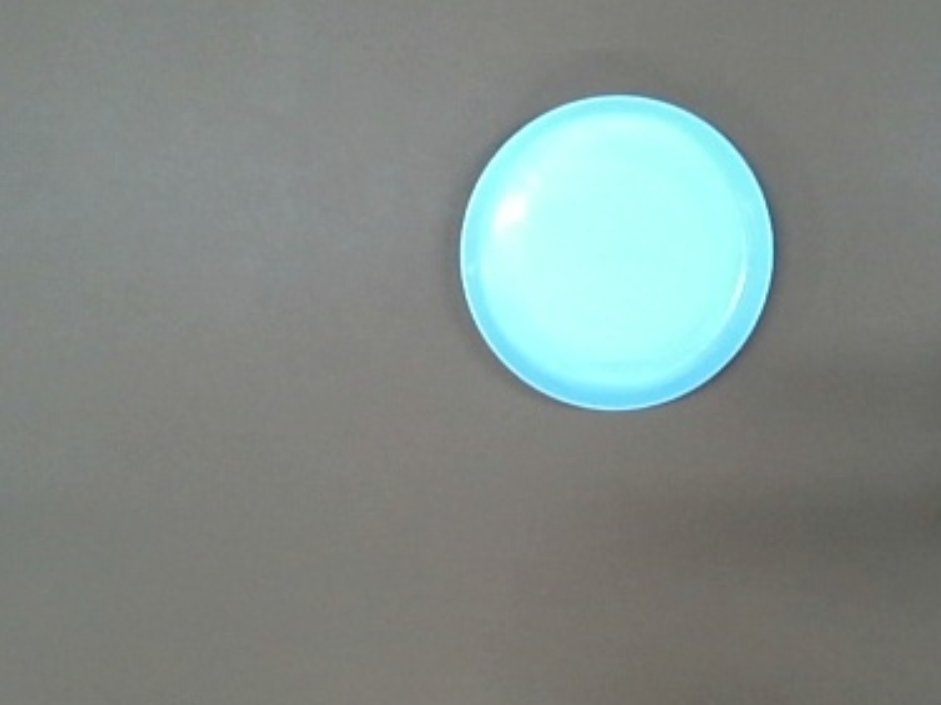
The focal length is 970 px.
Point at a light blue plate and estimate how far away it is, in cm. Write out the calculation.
Pixel: (614, 228)
Edges: (616, 96), (616, 408)
Apparent size = 408 - 96 = 312 px
Actual size ≈ 18.5 cm
Depth = focal length * actual size / apparent size = 970 * 18.5 / 312 = 57.5 cm
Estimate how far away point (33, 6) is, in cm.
58.3
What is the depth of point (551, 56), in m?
0.576
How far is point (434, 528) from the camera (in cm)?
62.4
